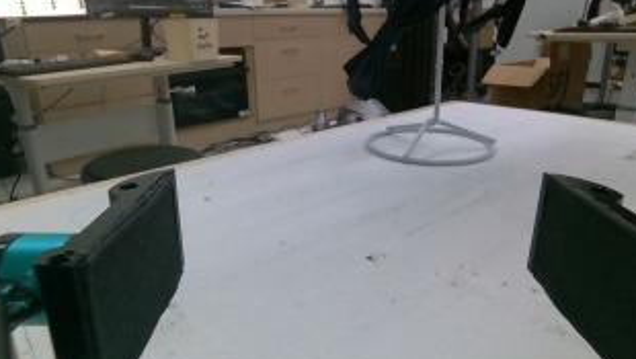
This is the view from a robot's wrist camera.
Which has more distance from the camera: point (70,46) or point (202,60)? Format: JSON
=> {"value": "point (70,46)"}
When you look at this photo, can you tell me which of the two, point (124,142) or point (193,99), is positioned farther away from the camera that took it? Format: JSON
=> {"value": "point (193,99)"}
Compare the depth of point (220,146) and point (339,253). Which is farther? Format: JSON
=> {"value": "point (220,146)"}
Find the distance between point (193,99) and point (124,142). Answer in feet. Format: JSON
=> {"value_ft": 2.9}
